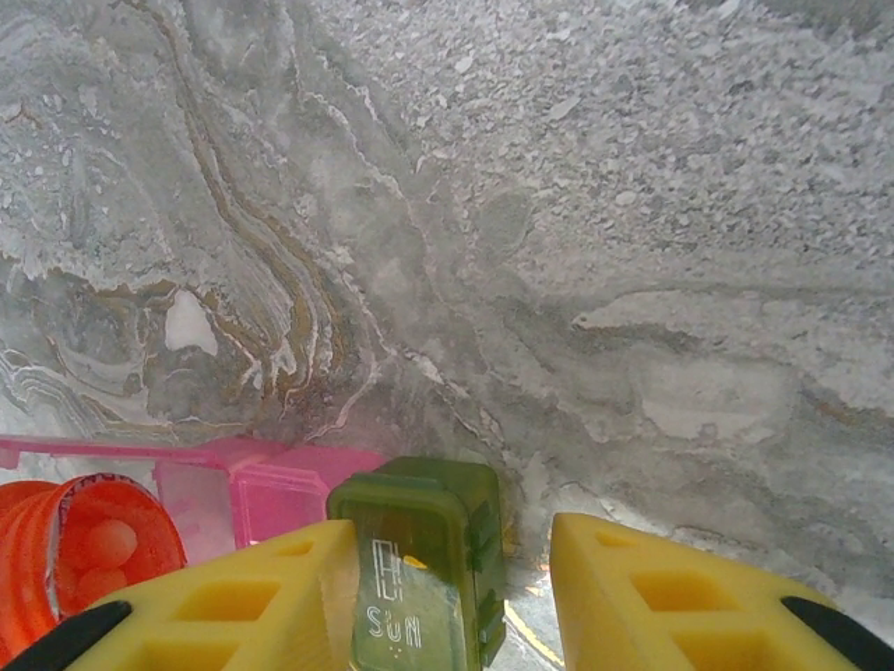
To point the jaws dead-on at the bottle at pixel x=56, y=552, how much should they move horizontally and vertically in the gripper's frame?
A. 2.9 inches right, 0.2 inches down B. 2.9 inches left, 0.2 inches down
B.

